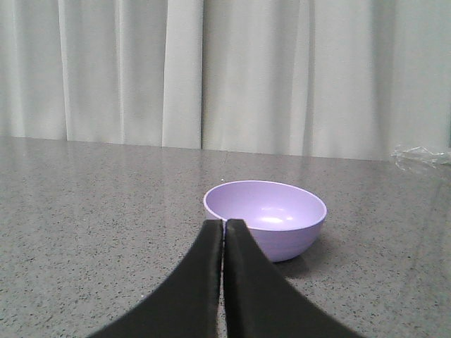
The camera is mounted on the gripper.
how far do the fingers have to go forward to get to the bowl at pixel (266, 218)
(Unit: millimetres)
274

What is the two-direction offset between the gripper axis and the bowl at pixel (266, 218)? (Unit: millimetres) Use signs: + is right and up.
(52, -154)

